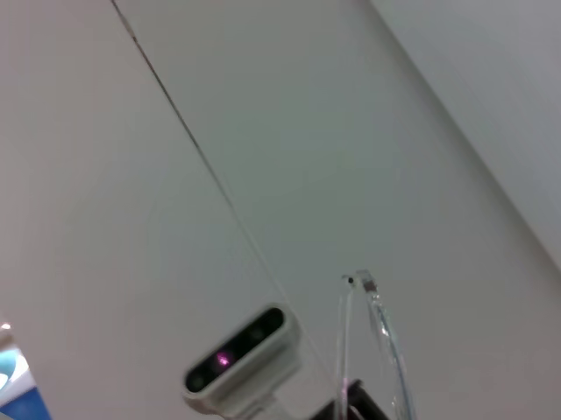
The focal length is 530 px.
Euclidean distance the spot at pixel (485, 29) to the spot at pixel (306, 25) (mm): 290
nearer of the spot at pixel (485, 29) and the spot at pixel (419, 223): spot at pixel (485, 29)
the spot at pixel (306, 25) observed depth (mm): 826
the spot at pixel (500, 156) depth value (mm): 747
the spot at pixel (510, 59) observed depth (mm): 621
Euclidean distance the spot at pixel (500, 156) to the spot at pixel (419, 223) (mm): 145
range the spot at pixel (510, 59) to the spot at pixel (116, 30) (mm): 575
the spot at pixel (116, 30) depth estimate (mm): 832
